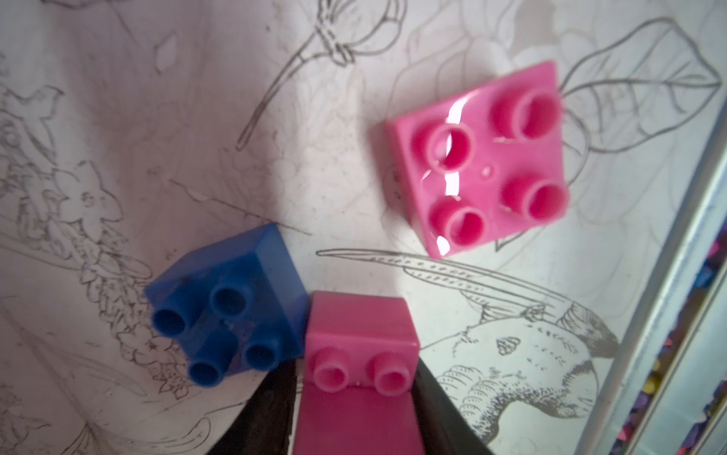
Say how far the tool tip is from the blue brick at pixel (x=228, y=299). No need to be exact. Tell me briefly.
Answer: Around 5 centimeters, I'd say.
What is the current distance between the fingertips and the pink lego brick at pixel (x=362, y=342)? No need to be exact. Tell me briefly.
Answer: Looks like 3 centimeters.
